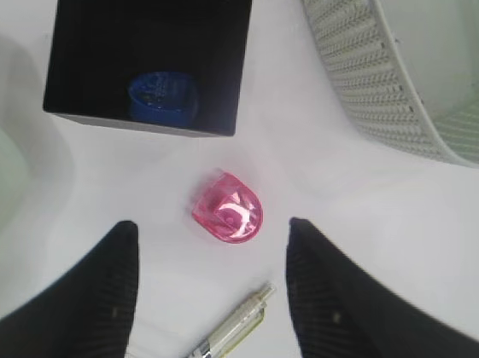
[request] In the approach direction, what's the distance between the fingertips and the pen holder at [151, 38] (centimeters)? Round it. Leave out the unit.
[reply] 16
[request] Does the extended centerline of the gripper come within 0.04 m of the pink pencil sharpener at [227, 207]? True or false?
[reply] False
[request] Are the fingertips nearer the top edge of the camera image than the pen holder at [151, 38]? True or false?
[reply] False
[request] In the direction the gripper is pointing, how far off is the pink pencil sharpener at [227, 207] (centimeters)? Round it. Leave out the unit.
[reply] 12
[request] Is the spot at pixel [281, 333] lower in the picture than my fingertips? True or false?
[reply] True
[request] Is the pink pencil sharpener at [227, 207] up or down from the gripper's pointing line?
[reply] down
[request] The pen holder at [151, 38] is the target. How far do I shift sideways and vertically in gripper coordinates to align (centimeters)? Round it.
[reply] left: 4; up: 4
